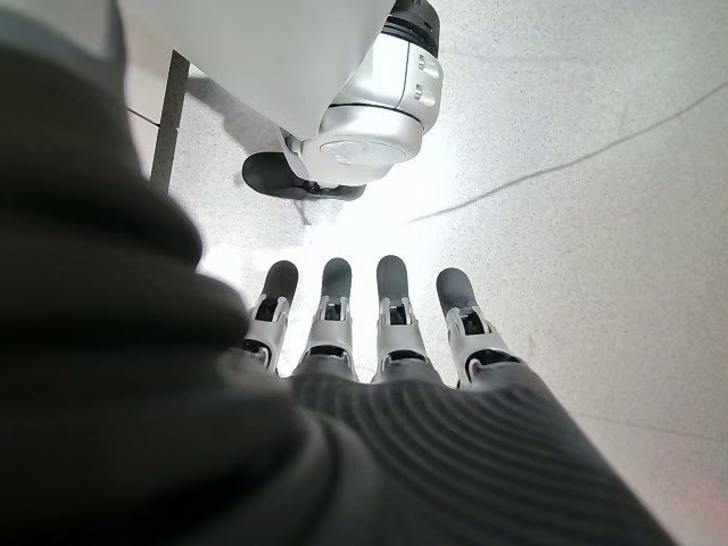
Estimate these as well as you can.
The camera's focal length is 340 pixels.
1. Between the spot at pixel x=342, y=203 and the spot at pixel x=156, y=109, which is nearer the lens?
The closer one is the spot at pixel x=156, y=109.
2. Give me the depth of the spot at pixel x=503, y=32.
Roughly 19.0 in.
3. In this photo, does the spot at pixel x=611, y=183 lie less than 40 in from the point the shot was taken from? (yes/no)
yes
